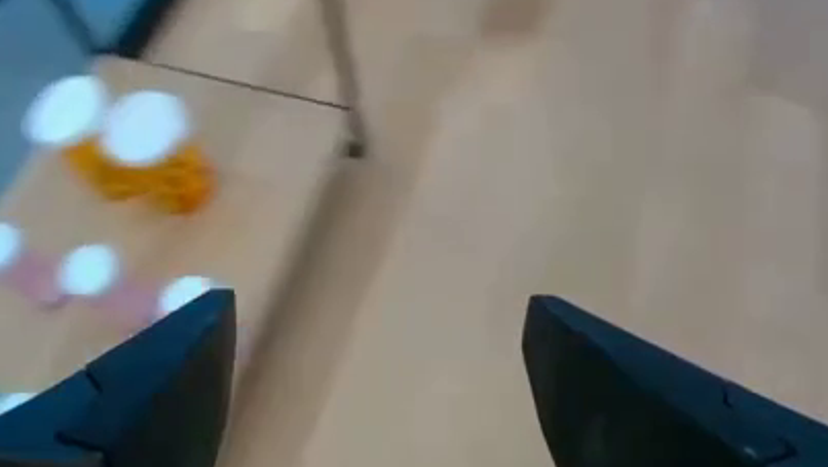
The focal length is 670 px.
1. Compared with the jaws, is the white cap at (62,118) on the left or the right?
The answer is left.
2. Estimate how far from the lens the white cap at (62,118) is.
Around 14.3 in.
